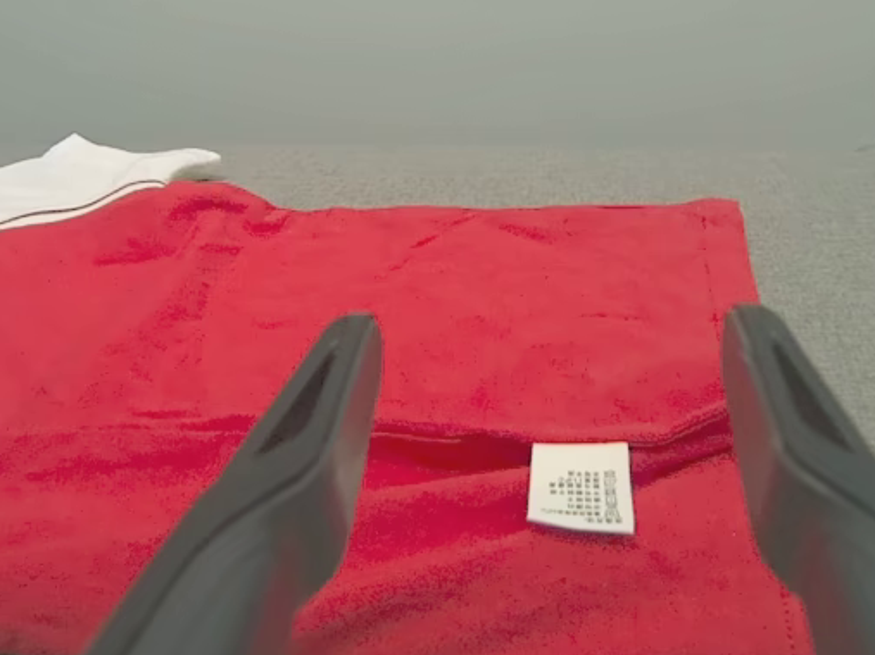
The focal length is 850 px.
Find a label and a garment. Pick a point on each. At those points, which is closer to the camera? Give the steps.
Label: pixel (580, 488), depth ≈ 21.6 cm
Garment: pixel (213, 381), depth ≈ 27.9 cm
Depths: 21.6 < 27.9
Answer: label
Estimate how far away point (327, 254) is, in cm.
34.4
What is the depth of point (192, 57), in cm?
78.8
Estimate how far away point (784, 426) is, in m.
0.09
